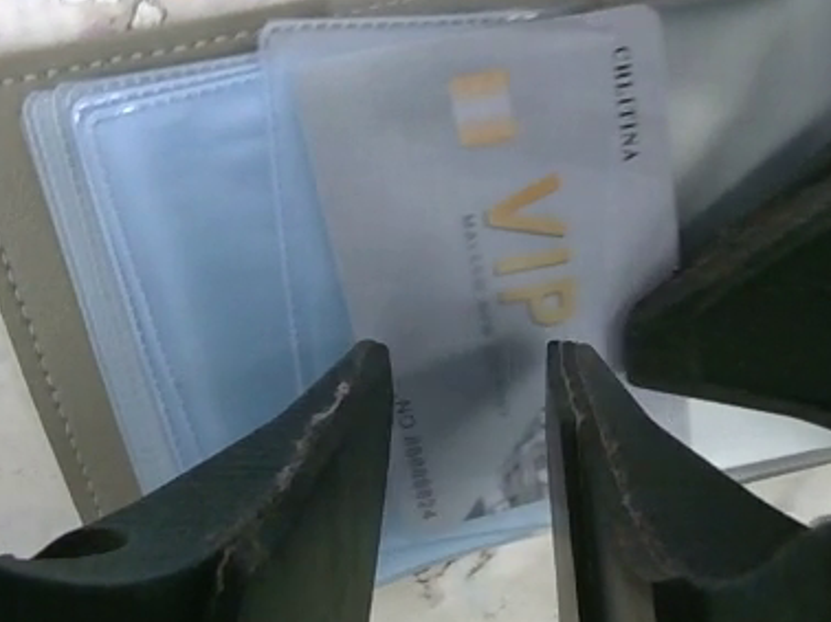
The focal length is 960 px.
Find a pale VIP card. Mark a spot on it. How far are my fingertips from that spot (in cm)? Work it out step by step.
Where the fingertips would meet: at (472, 363), depth ≈ 14.9 cm
Pale VIP card: at (486, 130), depth ≈ 14.7 cm
Ahead = object depth - fingertip depth = 14.7 - 14.9 = -0.2 cm
Right of the fingertips ≈ 0.2 cm
Down from the fingertips ≈ -3.6 cm
Distance = √(ahead² + right² + down²) = √((-0.2)² + 0.2² + (-3.6)²) = 3.6 cm
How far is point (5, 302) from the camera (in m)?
0.150
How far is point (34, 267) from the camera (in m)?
0.149
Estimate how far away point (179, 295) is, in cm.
15.2
